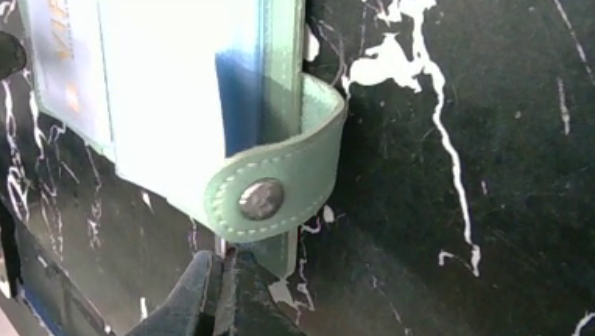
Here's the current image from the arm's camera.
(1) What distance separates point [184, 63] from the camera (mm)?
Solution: 183
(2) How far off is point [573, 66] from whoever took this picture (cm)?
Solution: 11.5
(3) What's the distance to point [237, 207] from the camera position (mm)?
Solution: 140
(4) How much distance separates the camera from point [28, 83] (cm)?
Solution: 30.4
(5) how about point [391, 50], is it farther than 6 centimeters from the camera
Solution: yes
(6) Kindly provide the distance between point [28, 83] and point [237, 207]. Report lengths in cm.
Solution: 20.4
